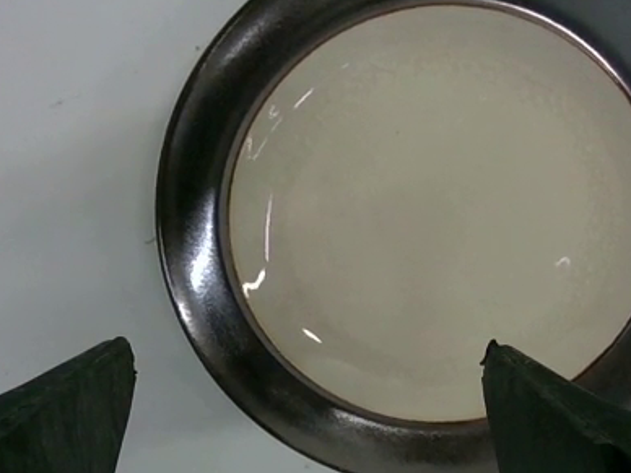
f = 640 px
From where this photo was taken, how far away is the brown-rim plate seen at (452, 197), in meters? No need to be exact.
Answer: About 0.27 meters
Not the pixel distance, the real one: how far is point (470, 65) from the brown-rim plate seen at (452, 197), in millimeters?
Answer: About 53 millimeters
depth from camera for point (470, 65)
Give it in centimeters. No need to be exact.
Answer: About 25 centimeters
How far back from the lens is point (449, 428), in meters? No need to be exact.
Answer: About 0.28 meters
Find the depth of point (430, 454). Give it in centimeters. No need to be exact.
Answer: About 27 centimeters
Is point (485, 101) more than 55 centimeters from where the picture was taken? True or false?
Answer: False
